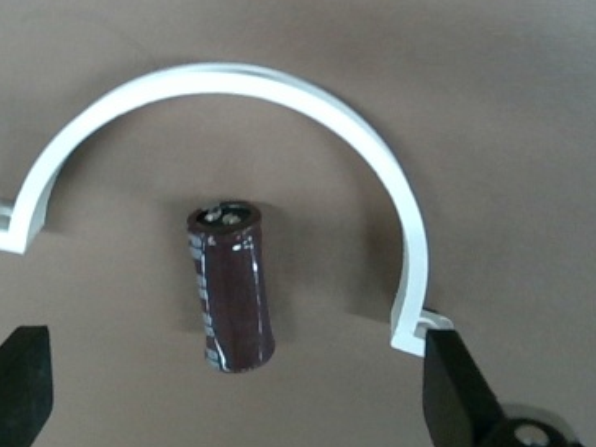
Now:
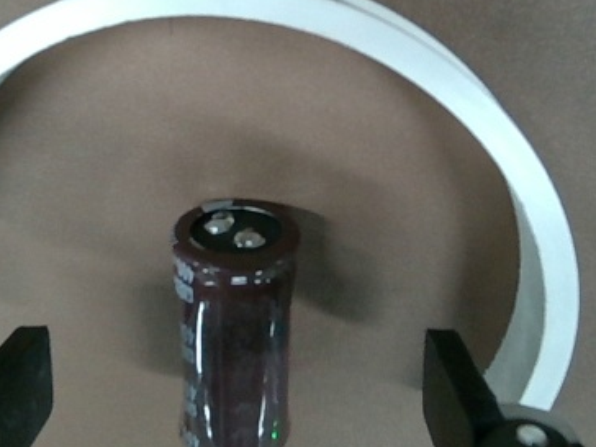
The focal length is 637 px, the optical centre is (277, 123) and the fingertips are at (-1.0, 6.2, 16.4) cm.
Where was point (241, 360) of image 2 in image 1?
[236, 292]
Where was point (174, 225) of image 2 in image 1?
[186, 219]
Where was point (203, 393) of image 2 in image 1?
[216, 318]
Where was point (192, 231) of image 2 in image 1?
[197, 219]
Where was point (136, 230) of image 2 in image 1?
[163, 231]
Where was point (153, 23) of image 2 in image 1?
[159, 103]
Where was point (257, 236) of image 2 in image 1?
[236, 217]
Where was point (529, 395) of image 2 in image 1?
[408, 296]
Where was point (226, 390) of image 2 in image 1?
[230, 314]
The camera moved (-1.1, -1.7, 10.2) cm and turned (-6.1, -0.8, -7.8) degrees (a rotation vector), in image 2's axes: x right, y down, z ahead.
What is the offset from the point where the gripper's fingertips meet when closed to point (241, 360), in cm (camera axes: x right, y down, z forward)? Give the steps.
In image 1: (236, 292)
Lens distortion: small
Corrected for the turn = (236, 292) rotated by (6.1, 0.8, 7.8) degrees = (228, 215)
Parallax in y = 215 − 360 = -145 px
Pixels from centre = 215 − 123 = 92 px
Depth = (focal length × move down − pixels from centre × move ahead) ÷ parallax = (637 × (-1.7) − 92 × 10.2) ÷ (-145) = (-1082.9 − 938.4) ÷ (-145) = -2021.3 ÷ (-145) = 13.9 cm
Right of the camera = (x − centre x) × depth ÷ focal length = (241 − 277) × 13.9 ÷ 637 = -0.8 cm
Down from the camera = (y − centre y) × depth ÷ focal length = (360 − 123) × 13.9 ÷ 637 = 5.2 cm
Offset = (right, down, depth) − fingertips = (-0.8, 5.2, 13.9) − (-1.0, 6.2, 16.4) = (0.2, -1.0, -2.5) cm
Is that point where the fingertips would close? maybe
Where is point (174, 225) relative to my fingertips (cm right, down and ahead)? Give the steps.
In image 1: (186, 219)
Lens distortion: small
Corrected for the turn = (186, 219) rotated by (6.1, 0.8, 7.8) degrees = (188, 138)
Parallax in y = 138 − 225 = -87 px
Pixels from centre = 138 − 123 = 15 px
Depth = (focal length × move down − pixels from centre × move ahead) ÷ parallax = (637 × (-1.7) − 15 × 10.2) ÷ (-87) = (-1082.9 − 153) ÷ (-87) = -1235.9 ÷ (-87) = 14.2 cm
Right of the camera = (x − centre x) × depth ÷ focal length = (174 − 277) × 14.2 ÷ 637 = -2.3 cm
Down from the camera = (y − centre y) × depth ÷ focal length = (225 − 123) × 14.2 ÷ 637 = 2.3 cm
Offset = (right, down, depth) − fingertips = (-2.3, 2.3, 14.2) − (-1.0, 6.2, 16.4) = (-1.3, -3.9, -2.2) cm
Is that point where the fingertips would close? no
